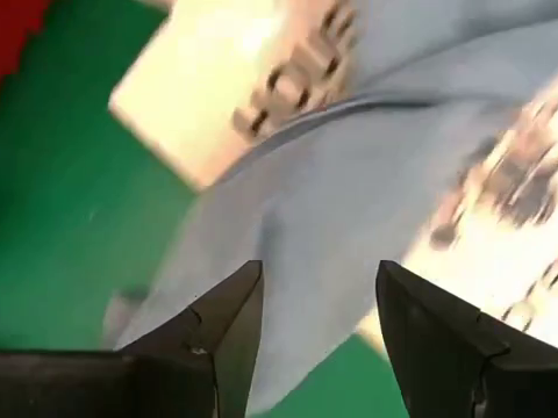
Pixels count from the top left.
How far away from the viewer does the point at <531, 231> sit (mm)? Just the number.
256
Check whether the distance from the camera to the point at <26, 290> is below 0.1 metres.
no
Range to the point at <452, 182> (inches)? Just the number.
9.9
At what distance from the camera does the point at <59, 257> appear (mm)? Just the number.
264
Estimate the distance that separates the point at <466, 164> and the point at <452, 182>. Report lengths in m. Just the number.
0.015
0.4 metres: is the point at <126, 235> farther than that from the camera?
no
